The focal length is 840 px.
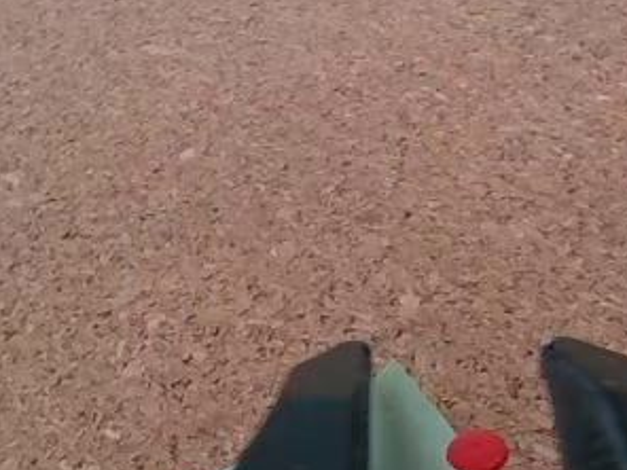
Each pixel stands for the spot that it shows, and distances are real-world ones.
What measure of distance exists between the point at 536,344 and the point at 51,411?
0.238ft

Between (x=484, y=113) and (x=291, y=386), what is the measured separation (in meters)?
0.091

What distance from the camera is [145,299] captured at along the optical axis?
0.141 meters

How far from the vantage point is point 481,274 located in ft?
0.431

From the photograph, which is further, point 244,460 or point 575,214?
point 575,214

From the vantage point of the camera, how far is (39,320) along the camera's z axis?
0.142m

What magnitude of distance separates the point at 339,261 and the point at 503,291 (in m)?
0.028

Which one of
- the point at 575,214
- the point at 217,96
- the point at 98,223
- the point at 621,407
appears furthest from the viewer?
the point at 217,96

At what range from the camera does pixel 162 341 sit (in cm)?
13.3

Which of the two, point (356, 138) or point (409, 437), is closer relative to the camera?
point (409, 437)

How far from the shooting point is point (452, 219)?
5.60 inches

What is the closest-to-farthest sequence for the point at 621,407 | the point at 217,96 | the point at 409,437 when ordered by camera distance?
the point at 621,407, the point at 409,437, the point at 217,96

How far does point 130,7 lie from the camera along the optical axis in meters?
0.225

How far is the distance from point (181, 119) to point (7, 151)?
0.038 metres

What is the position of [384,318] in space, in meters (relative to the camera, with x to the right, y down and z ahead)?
(0.011, 0.013, 0.128)

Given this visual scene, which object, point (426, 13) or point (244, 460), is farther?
point (426, 13)

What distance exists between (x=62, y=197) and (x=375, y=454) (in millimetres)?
89

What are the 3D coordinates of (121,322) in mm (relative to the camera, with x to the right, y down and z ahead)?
(-31, 14, 138)

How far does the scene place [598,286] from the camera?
0.125 meters

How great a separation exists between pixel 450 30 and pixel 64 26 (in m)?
0.101

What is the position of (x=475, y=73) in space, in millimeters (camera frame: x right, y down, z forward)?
(34, -34, 175)

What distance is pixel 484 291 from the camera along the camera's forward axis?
0.422ft

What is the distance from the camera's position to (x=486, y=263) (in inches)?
5.23
